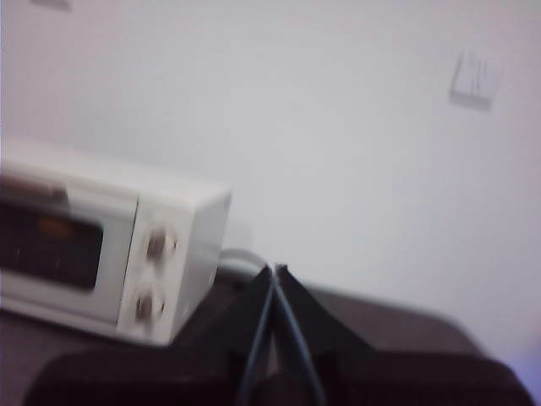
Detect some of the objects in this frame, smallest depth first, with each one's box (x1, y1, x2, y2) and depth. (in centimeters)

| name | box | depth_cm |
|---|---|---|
| white toaster oven | [0, 140, 231, 345] | 43.2 |
| white light switch | [451, 52, 503, 102] | 76.1 |

